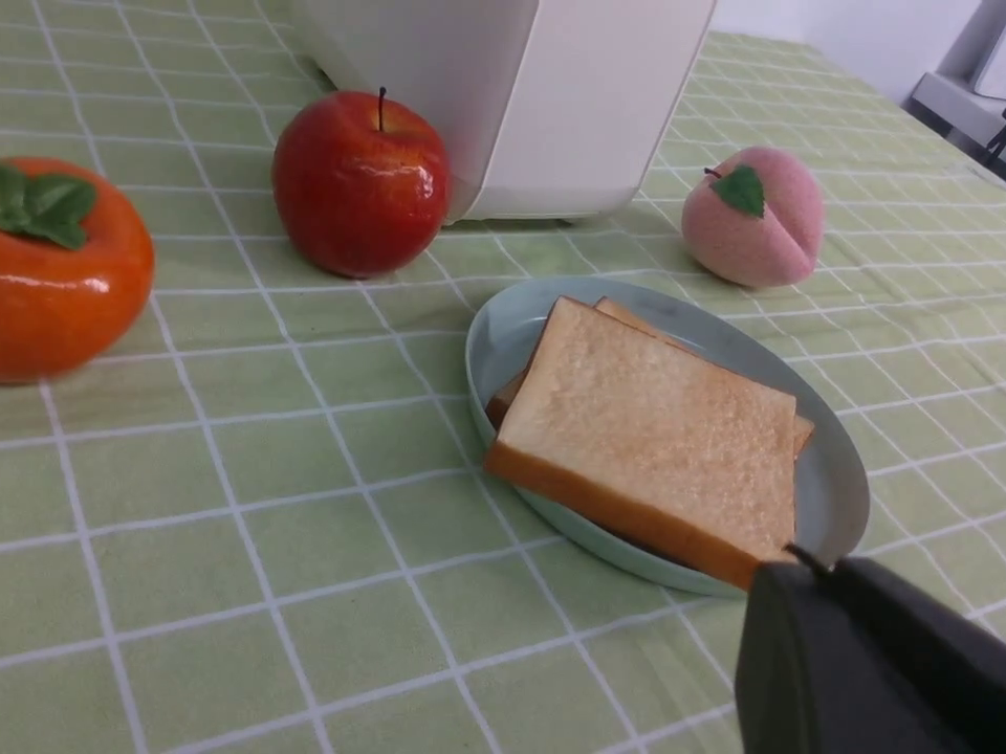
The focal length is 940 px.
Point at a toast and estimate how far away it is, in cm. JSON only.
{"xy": [642, 436], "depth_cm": 35.9}
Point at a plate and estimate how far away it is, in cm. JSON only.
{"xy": [508, 323], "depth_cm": 43.5}
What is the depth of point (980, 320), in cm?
63.6
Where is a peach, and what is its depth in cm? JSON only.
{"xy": [750, 207], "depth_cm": 51.2}
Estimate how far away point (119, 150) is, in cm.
45.3
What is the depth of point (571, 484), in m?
0.333
